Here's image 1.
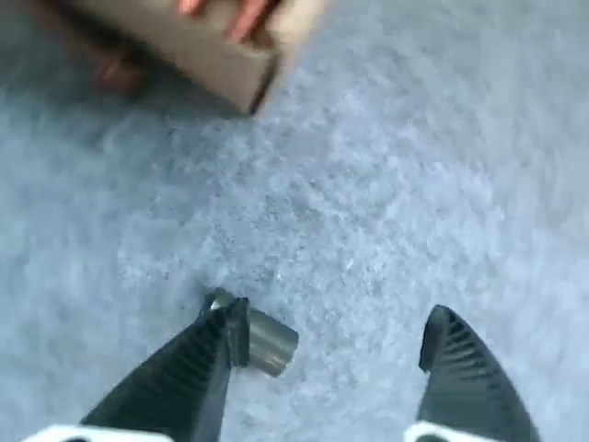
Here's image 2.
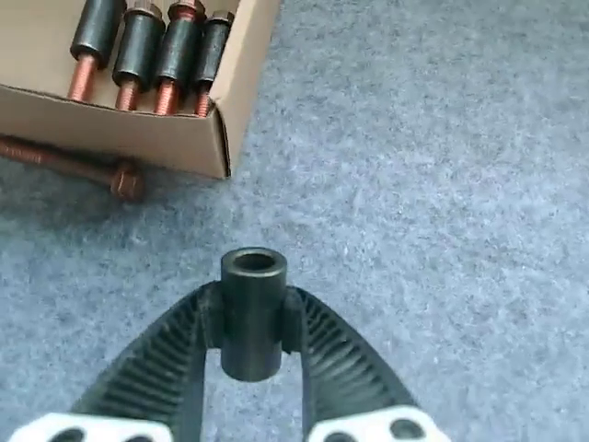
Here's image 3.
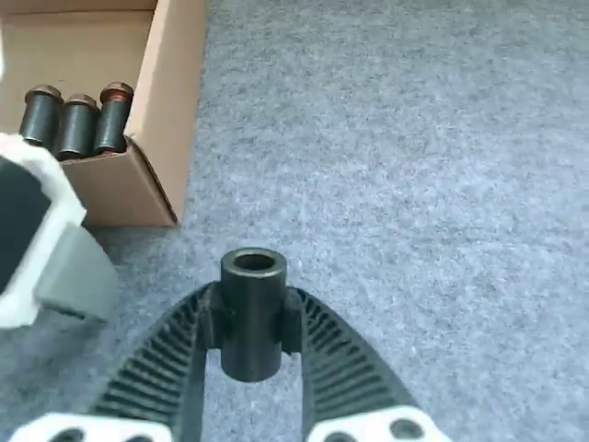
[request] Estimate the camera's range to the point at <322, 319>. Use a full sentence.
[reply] Relative to the camera, the point at <322, 319> sits at a depth of 11.0 cm.
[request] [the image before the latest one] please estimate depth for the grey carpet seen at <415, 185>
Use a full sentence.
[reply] Looking through the camera, the grey carpet seen at <415, 185> is about 20.5 cm away.
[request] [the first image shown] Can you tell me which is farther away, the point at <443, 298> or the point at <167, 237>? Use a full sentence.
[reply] Between the point at <443, 298> and the point at <167, 237>, the more distant from the lens is the point at <443, 298>.
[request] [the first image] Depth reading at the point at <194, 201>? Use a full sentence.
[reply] The picture puts the point at <194, 201> at a depth of 14.6 cm.
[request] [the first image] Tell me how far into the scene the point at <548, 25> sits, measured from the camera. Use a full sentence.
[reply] Relative to the camera, the point at <548, 25> sits at a depth of 17.0 cm.
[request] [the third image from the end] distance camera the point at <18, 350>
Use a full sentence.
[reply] From the lens, the point at <18, 350> is about 13.6 cm away.
